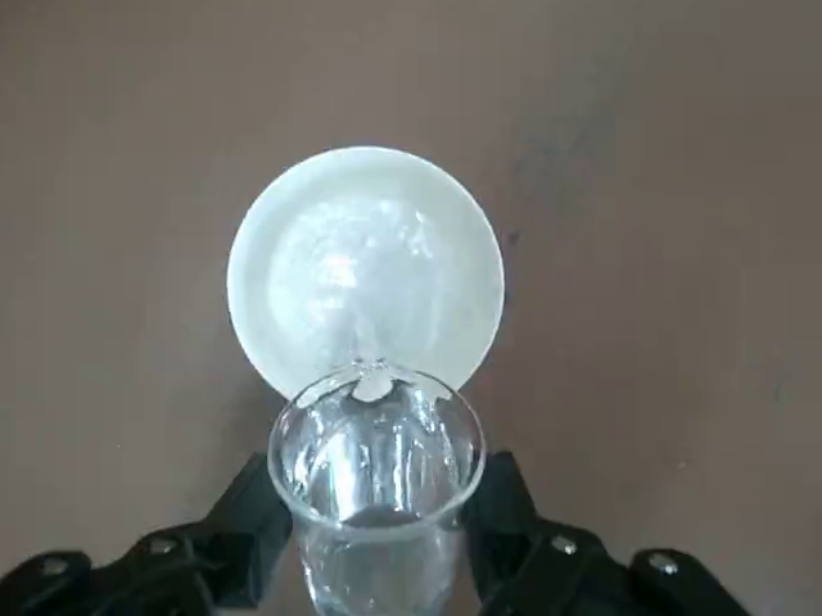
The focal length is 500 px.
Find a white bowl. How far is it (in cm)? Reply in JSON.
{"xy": [366, 257], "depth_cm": 23.7}
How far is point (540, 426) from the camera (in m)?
0.276
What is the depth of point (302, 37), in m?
0.249
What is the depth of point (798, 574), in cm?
30.7
